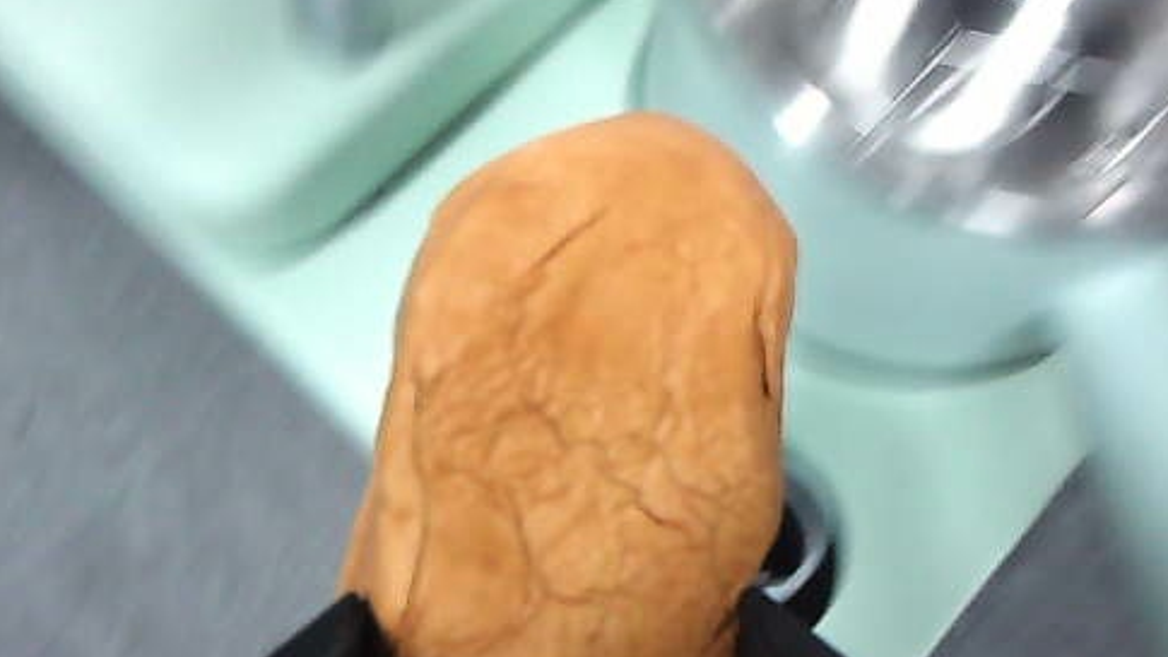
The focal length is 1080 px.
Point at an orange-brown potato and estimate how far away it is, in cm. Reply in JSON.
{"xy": [567, 518], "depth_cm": 11.0}
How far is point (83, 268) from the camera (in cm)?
35.3
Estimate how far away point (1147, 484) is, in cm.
21.8
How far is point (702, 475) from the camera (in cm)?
11.2
